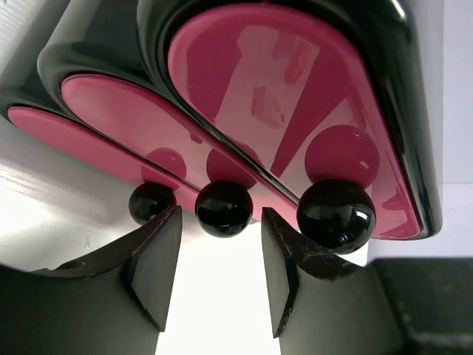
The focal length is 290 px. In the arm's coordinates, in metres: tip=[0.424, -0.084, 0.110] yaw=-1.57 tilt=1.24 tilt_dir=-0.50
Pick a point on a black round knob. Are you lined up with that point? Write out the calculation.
Black round knob: pixel (335, 210)
Where the gripper would land, going straight down: (220, 212)
Offset right in the picture: about -0.005 m (measured in the arm's xy plane; from this camera angle, the point appears right of the landing spot)
Offset up in the picture: about 0.002 m
Picture right, in the arm's axes = (cos(yaw), sin(yaw)) = (cos(-1.57), sin(-1.57)) = (0.001, -1.000)
Picture up, in the arm's axes = (-sin(yaw), cos(yaw)) = (1.000, 0.001)
Move = offset right * picture right + offset up * picture up = -0.005 * (0.001, -1.000) + 0.002 * (1.000, 0.001) = (0.002, 0.005) m
Target = tip + move = (0.424, -0.084) + (0.002, 0.005) = (0.426, -0.079) m
Length of the move = sqrt(0.002^2 + 0.005^2) = 0.005 m
Lined up (within 0.02 m)? 0.005 < 0.02, so yes
